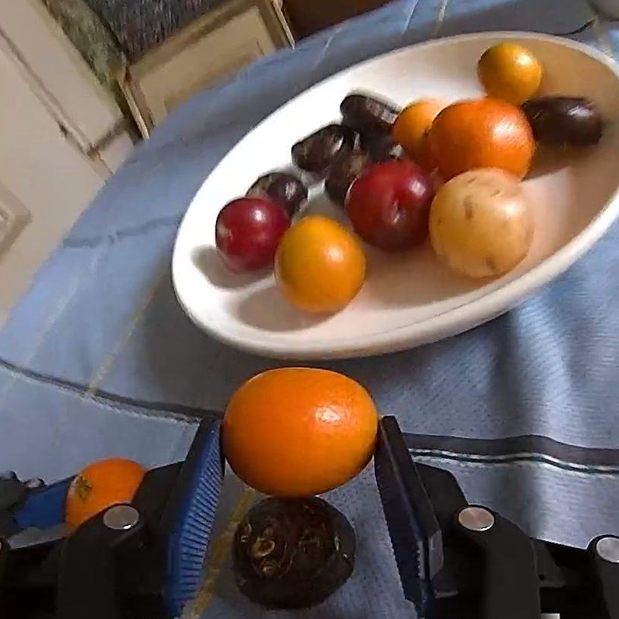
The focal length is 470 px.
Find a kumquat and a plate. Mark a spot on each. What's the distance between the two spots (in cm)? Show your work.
Kumquat: at (300, 430), depth ~ 10.5 cm
Plate: at (214, 311), depth ~ 21.4 cm
Gap in the image plane ~ 4.8 cm
Depth gap = 21.4 - 10.5 = 10.9 cm
Straight-line distance = sqrt(gap in the image plane**2 + depth gap**2) = sqrt(4.8**2 + 10.9**2) = 11.9 cm
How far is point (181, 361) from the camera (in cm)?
25.7
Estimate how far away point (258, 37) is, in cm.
111.5
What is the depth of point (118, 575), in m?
0.062
